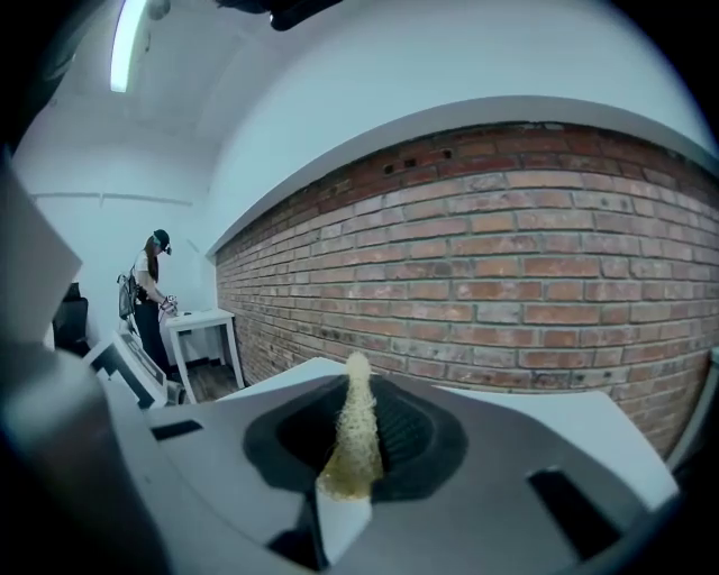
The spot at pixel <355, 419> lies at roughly 9.0 cm from the camera.
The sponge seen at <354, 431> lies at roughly 8.5 cm from the camera.
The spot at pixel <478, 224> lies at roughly 37.4 cm from the camera.
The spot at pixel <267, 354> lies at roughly 98.6 cm from the camera.
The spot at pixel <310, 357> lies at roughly 74.2 cm from the camera.
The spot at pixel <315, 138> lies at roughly 48.4 cm from the camera.
